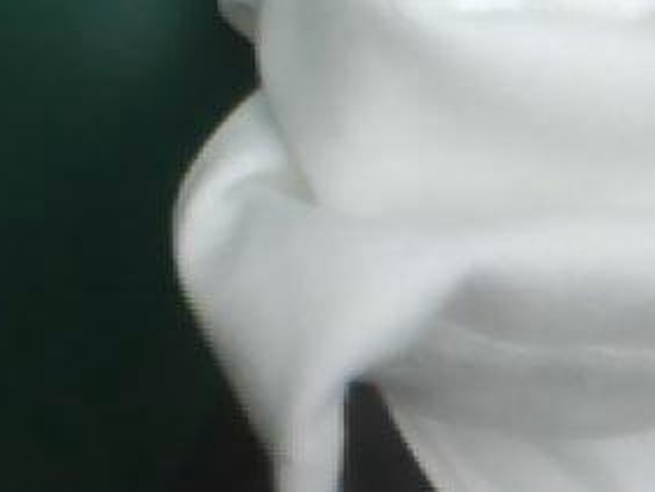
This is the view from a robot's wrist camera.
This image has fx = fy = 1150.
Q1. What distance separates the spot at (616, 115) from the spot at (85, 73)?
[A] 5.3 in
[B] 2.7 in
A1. [B] 2.7 in

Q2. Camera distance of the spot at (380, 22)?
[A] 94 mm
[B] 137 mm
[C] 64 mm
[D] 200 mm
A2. [B] 137 mm

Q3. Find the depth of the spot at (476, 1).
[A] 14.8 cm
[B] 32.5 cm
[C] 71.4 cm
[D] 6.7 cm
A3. [A] 14.8 cm

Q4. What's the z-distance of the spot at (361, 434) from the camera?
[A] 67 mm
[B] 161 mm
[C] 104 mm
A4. [C] 104 mm

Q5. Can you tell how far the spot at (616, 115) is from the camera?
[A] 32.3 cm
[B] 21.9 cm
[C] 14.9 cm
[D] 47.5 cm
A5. [C] 14.9 cm

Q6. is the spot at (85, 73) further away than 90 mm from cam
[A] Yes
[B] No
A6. [A] Yes

